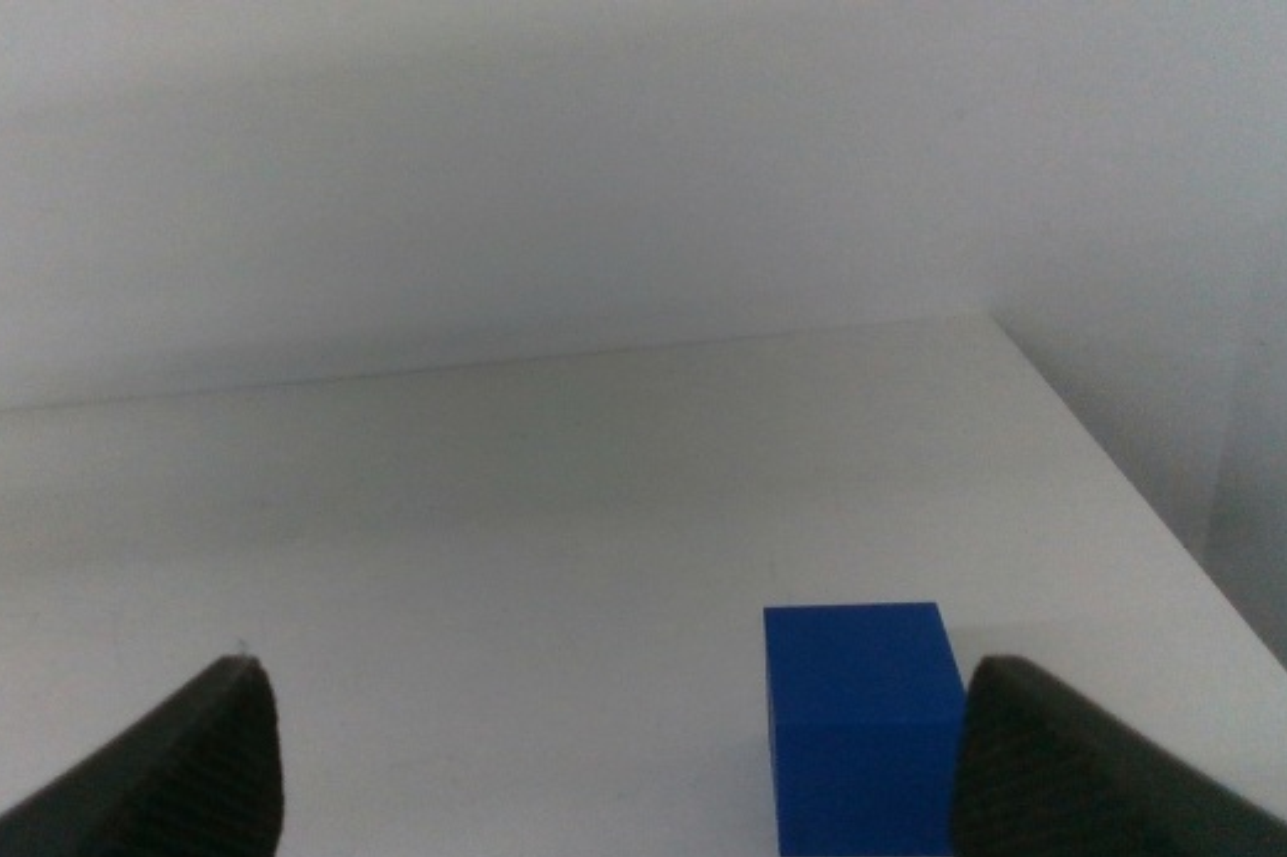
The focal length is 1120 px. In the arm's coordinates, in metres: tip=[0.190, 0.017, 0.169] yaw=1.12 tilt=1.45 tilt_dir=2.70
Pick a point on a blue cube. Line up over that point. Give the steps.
Blue cube: pixel (863, 724)
Spot straight below the gripper: below the picture
Error right in the picture ≈ 0.061 m
Error up in the picture ≈ 0.131 m
Picture right, in the arm's axes = (cos(yaw), sin(yaw)) = (cos(1.12), sin(1.12)) = (0.436, 0.900)
Picture up, in the arm's axes = (-sin(yaw), cos(yaw)) = (-0.900, 0.436)
Move = error right * picture right + error up * picture up = 0.061 * (0.436, 0.900) + 0.131 * (-0.900, 0.436) = (-0.091, 0.112) m
Target = tip + move = (0.190, 0.017) + (-0.091, 0.112) = (0.099, 0.129) m
Length of the move = sqrt((-0.091)^2 + 0.112^2) = 0.144 m
Lined up before moving (within 0.02 m)? 0.144 >= 0.02, so no
